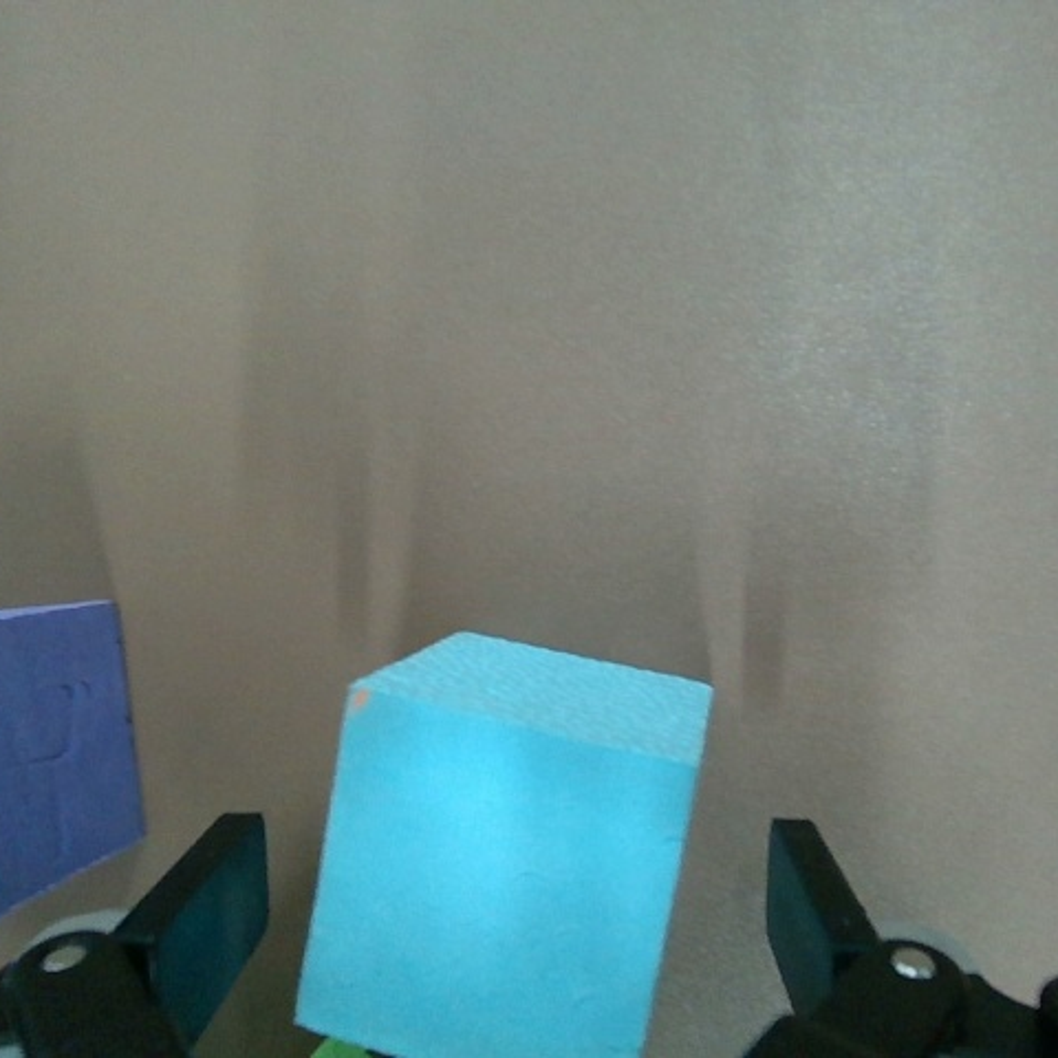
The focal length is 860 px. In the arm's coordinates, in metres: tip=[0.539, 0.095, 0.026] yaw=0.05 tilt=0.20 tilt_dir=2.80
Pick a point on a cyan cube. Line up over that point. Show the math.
Cyan cube: pixel (501, 871)
Going straight down, the gripper lands at: (519, 861)
Error right in the picture ≈ 0.003 m
Error up in the picture ≈ 0.009 m
Picture right, in the arm's axes = (cos(yaw), sin(yaw)) = (cos(0.05), sin(0.05)) = (0.999, 0.050)
Picture up, in the arm's axes = (-sin(yaw), cos(yaw)) = (-0.050, 0.999)
Move = error right × picture right + error up × picture up = 0.003 × (0.999, 0.050) + 0.009 × (-0.050, 0.999) = (0.003, 0.009) m
Target = tip + move = (0.539, 0.095) + (0.003, 0.009) = (0.542, 0.104) m
Distance to move = √(0.003² + 0.009²) = 0.009 m
Lined up before the move (within 0.02 m)? 0.009 < 0.02, so yes
